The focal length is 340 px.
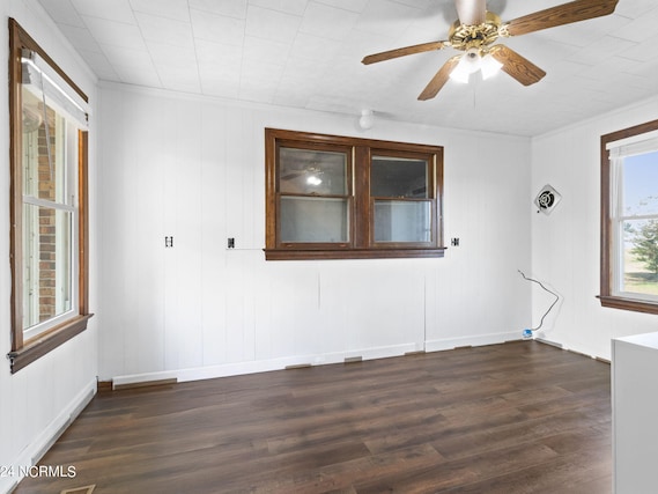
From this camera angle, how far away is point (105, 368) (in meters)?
3.02

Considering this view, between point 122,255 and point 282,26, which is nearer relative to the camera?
point 282,26

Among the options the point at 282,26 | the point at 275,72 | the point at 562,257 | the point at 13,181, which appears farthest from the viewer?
the point at 562,257

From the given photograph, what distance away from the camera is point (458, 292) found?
4108mm

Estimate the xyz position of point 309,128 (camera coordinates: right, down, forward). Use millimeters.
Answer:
(-197, -1216, 3556)

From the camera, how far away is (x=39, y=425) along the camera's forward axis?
2073mm

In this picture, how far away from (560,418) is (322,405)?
1711mm

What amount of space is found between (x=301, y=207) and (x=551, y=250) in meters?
3.13

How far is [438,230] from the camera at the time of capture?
13.2ft

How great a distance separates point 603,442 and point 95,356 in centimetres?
377

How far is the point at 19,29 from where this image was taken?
184cm

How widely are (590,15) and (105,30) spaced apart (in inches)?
111

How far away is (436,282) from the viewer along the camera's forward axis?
4.01 metres

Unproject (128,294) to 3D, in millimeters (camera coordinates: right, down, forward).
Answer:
(-1744, 415, 3078)

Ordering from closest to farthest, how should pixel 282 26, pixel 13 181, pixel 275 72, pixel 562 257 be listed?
pixel 13 181, pixel 282 26, pixel 275 72, pixel 562 257

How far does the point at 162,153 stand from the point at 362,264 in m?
2.21

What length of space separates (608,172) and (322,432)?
12.5 feet

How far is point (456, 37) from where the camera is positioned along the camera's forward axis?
1978mm

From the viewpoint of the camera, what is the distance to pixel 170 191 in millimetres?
3165

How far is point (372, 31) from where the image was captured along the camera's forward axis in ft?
7.24

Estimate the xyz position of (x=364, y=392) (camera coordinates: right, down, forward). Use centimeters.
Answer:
(30, 122, 287)

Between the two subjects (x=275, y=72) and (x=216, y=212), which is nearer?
(x=275, y=72)

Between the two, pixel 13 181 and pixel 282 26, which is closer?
pixel 13 181
